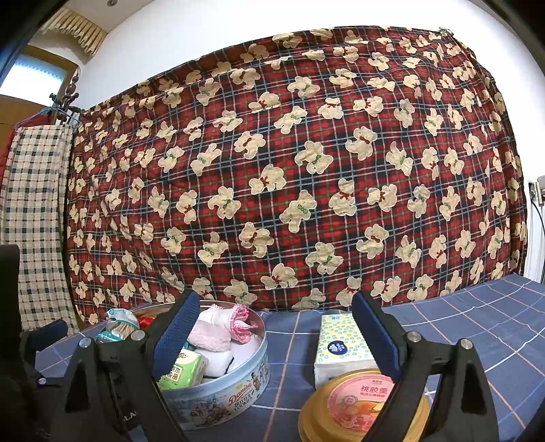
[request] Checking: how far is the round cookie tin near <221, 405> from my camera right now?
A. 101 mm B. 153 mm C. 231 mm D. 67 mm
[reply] B
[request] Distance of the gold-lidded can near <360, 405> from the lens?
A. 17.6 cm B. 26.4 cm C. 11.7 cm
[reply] C
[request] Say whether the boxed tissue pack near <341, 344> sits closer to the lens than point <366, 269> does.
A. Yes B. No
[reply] A
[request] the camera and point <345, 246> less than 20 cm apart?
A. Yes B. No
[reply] B
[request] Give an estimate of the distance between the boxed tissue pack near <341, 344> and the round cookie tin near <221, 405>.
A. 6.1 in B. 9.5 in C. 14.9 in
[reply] A
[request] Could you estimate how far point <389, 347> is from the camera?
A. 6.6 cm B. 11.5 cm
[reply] A
